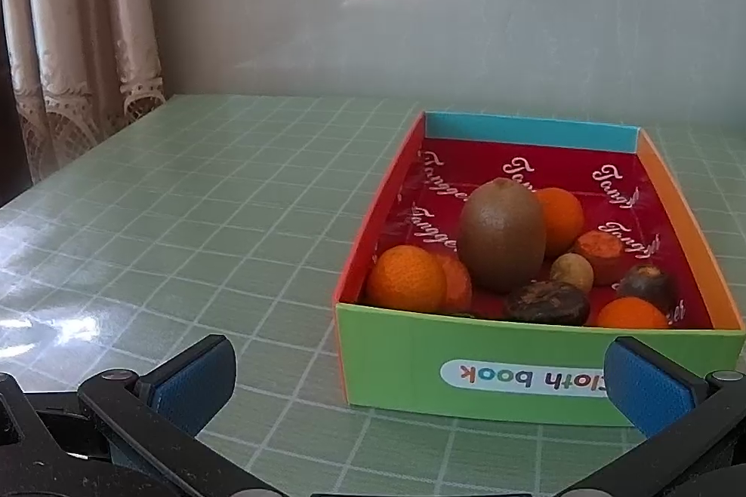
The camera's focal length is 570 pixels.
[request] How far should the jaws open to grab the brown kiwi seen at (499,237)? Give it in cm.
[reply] 4.6
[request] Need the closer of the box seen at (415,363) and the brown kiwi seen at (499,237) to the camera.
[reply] box
